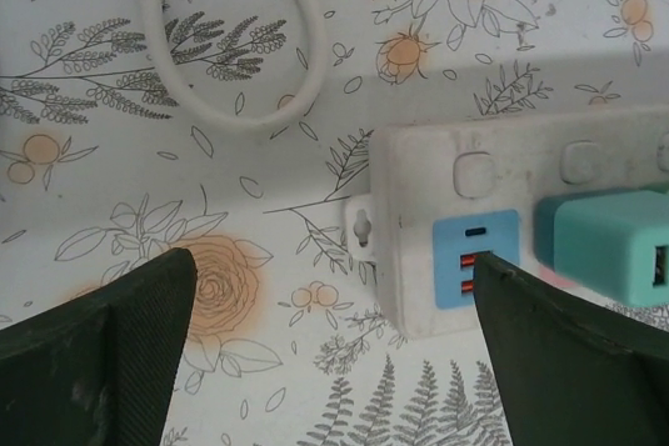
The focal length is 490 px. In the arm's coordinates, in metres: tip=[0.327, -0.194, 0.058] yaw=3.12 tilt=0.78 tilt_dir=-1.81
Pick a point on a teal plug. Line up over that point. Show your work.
Teal plug: pixel (632, 245)
Going straight down, the gripper lands at: (308, 231)
Error right in the picture ~ 0.081 m
Error up in the picture ~ 0.006 m (measured in the arm's xy plane; from this camera angle, the point appears below the landing spot)
Picture right, in the arm's axes = (cos(yaw), sin(yaw)) = (cos(3.12), sin(3.12)) = (-1.000, 0.022)
Picture up, in the arm's axes = (-sin(yaw), cos(yaw)) = (-0.022, -1.000)
Move = error right * picture right + error up * picture up = 0.081 * (-1.000, 0.022) + 0.006 * (-0.022, -1.000) = (-0.081, -0.004) m
Goal = tip + move = (0.327, -0.194) + (-0.081, -0.004) = (0.246, -0.198) m
Distance to move = sqrt((-0.081)**2 + (-0.004)**2) = 0.081 m
Lined up already (within 0.02 m)? 0.081 >= 0.02, so no
